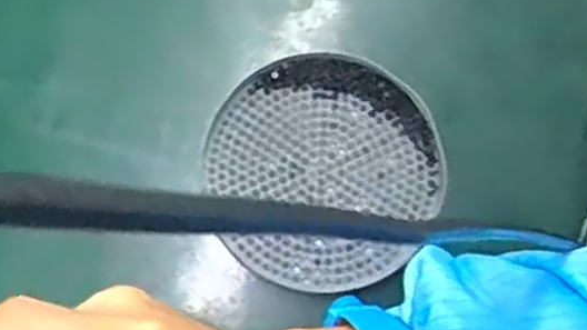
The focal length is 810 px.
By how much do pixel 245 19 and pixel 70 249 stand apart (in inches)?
5.75

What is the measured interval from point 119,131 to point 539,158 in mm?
213

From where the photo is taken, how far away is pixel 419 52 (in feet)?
1.39

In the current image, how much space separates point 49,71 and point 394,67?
17.8cm

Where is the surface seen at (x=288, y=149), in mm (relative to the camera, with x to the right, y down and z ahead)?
(-2, -7, 392)

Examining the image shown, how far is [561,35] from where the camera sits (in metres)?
0.42

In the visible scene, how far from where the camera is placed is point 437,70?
1.397ft

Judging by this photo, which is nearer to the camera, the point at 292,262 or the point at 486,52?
the point at 292,262

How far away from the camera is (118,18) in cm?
41.7

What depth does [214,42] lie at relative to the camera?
414 mm

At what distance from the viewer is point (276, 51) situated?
414 mm

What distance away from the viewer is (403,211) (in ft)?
1.28

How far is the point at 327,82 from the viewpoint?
39.7cm

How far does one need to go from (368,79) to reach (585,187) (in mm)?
120

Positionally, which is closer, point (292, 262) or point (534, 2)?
point (292, 262)

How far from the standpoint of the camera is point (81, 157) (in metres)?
0.40

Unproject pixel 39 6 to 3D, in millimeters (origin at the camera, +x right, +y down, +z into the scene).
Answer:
(-132, -82, 418)

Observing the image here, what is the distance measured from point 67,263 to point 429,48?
0.22 meters

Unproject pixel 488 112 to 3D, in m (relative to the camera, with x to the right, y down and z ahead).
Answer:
(0.101, -0.027, 0.421)

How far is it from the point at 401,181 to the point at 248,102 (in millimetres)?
84
